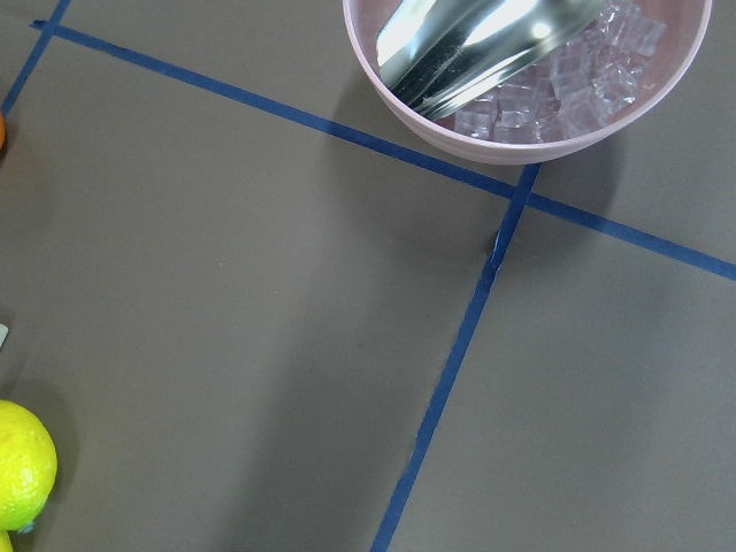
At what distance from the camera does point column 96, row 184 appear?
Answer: 40.8 centimetres.
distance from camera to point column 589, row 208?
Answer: 36.9 centimetres.
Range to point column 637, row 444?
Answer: 34.0 centimetres.
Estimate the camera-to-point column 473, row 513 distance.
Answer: 34.2 centimetres.
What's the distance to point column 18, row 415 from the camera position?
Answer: 35.3 centimetres.
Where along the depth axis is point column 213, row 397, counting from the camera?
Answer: 37.1 centimetres.
